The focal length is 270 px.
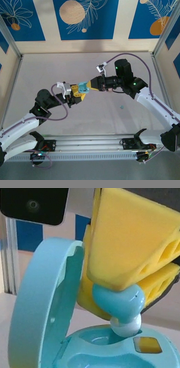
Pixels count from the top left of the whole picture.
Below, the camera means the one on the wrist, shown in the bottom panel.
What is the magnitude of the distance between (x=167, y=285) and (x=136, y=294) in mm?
54

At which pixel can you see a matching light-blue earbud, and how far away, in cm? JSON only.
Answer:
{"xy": [120, 309], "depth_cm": 9.5}

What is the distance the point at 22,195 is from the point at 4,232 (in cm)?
74.7

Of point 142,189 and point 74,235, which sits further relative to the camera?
point 74,235

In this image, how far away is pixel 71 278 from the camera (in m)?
0.092

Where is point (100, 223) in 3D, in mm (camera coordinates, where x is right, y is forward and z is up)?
(4, 96, 20)

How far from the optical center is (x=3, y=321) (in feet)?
2.356

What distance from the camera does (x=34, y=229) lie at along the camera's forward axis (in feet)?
2.798

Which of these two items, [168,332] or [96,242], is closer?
[96,242]

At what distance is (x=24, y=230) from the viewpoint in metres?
0.870

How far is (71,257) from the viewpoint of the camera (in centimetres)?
8.3

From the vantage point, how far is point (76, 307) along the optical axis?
0.796m

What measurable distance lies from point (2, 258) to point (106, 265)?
862 mm

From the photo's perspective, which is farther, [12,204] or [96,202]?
[12,204]

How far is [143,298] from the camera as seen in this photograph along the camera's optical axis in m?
0.098

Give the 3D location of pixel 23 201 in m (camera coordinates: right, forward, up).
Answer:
(-0.041, 0.166, 0.047)

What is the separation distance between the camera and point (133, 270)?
0.304 ft
